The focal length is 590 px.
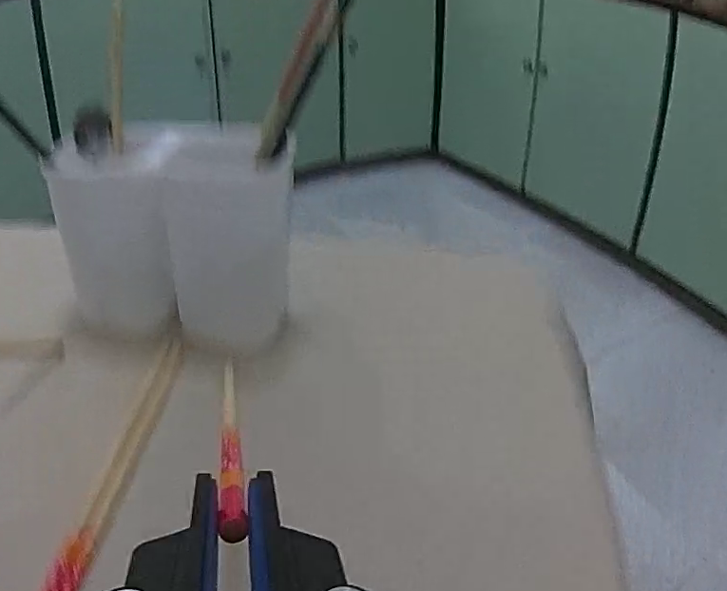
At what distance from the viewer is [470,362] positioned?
0.37 metres

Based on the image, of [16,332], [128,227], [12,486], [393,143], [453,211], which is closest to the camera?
[12,486]

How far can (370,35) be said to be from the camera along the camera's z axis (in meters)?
1.89

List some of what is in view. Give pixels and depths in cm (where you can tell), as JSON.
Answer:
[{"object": "white cups", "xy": [175, 245], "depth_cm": 33.4}, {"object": "red-handled chopstick", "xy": [229, 454]}, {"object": "worktop", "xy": [422, 378], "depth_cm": 35.5}]

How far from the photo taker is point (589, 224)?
1730 mm

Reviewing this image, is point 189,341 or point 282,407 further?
point 189,341

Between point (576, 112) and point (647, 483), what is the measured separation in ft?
3.69

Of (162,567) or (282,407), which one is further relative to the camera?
(282,407)

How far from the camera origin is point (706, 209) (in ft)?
4.44

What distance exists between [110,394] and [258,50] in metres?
1.59

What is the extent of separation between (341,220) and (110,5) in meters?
0.93

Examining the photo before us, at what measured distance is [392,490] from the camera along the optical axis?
278 mm

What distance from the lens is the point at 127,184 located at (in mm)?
309

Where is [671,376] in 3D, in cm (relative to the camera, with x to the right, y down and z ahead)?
(73.4, 17.0, 122.6)

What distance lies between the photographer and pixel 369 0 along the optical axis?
1828 millimetres

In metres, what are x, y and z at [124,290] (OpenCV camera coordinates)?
(-0.154, -0.005, 0.355)

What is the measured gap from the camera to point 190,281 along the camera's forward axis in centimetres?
34.4

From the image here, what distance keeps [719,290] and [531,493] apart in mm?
1415
